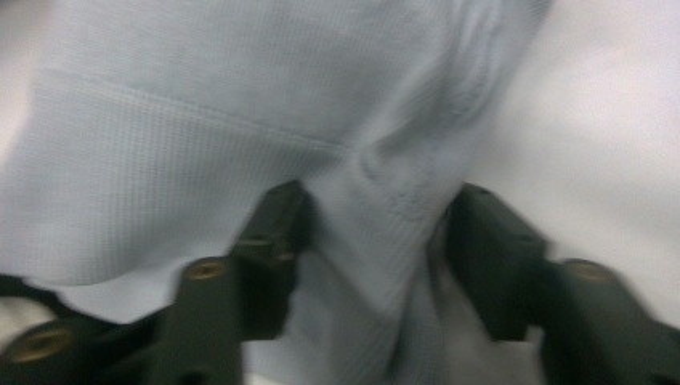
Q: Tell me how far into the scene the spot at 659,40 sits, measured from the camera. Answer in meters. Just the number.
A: 0.117
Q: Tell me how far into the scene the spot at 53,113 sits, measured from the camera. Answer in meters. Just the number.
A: 0.082
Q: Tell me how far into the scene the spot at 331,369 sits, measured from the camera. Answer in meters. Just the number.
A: 0.086
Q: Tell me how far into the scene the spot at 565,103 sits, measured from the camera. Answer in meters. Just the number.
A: 0.117
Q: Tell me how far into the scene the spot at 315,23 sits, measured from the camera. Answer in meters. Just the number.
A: 0.086
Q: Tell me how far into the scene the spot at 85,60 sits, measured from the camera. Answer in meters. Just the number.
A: 0.081
